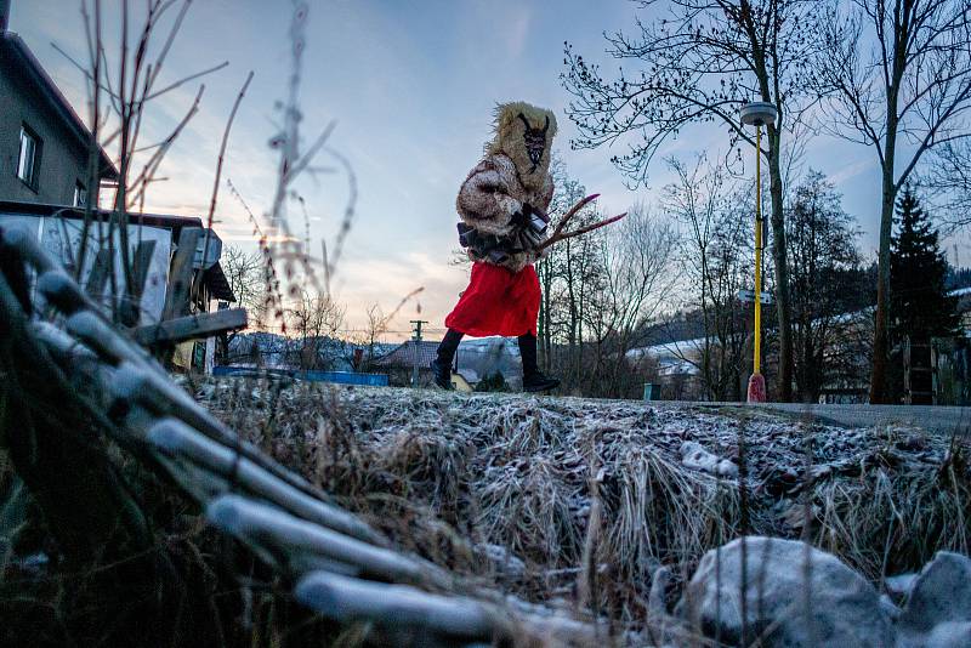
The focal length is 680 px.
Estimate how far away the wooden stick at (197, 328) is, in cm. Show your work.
Opposite edges: (134, 339), (248, 316)
Physical span ≈ 29.9 cm
Apparent span = √((248 − 134)² + (339 − 316)²) = 116 px
Distance = focal length × physical span ÷ apparent span = 680 × 29.9 ÷ 116 = 175.3 cm
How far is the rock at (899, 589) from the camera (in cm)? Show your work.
Opposite edges: (883, 581), (916, 581)
Physical span ≈ 10.0 cm
Apparent span = 916 − 883 = 33 px
Distance = focal length × physical span ÷ apparent span = 680 × 10.0 ÷ 33 = 206.1 cm
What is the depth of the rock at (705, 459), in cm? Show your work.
Opposite edges: (679, 450), (738, 471)
Physical span ≈ 22.7 cm
Apparent span = √((738 − 679)² + (471 − 450)²) = 63 px
Distance = focal length × physical span ÷ apparent span = 680 × 22.7 ÷ 63 = 245.0 cm
